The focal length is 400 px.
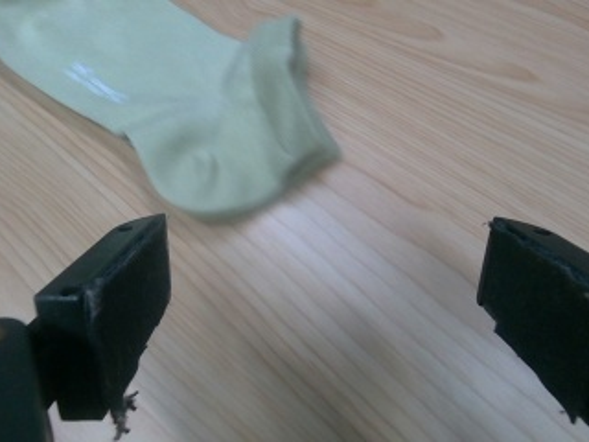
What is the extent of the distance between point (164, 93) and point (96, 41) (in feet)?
0.21

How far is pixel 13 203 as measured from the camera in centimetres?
15.8

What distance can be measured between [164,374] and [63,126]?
4.85 inches

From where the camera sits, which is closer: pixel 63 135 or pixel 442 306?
pixel 442 306

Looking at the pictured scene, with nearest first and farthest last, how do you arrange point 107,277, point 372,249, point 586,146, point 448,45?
point 107,277, point 372,249, point 586,146, point 448,45

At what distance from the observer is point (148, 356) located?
12.9 cm

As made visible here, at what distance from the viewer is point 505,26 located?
212 mm

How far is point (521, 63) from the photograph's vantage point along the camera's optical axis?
0.649 ft

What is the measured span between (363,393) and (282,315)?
0.04 m

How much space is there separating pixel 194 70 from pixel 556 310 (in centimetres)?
17.1

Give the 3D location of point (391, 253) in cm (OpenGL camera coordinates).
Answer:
(3.5, -1.2, -14.7)

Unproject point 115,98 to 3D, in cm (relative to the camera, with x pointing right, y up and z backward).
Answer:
(-8.2, 5.6, -18.0)

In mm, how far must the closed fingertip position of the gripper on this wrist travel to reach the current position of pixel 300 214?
44

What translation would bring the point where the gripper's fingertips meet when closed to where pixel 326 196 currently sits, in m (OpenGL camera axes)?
(0.007, 0.016, -0.047)

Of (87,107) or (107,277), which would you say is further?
(87,107)

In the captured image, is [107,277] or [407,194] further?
[407,194]

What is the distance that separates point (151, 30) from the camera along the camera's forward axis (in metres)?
0.21

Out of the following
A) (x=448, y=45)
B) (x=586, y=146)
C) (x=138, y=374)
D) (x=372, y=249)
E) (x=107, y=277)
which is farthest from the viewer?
(x=448, y=45)

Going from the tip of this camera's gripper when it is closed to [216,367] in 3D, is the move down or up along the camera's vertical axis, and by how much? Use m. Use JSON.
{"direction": "down", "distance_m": 0.041}

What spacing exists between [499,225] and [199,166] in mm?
108

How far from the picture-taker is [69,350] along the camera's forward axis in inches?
2.48

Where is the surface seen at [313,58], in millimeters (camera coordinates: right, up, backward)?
(10, 81, -200)

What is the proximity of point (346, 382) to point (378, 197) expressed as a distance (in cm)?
7.0

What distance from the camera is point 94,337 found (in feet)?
0.21

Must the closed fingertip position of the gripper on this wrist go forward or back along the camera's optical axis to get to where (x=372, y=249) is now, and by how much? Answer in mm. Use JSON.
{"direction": "forward", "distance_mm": 36}

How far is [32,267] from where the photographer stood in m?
0.14

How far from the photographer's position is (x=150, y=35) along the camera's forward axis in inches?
8.08
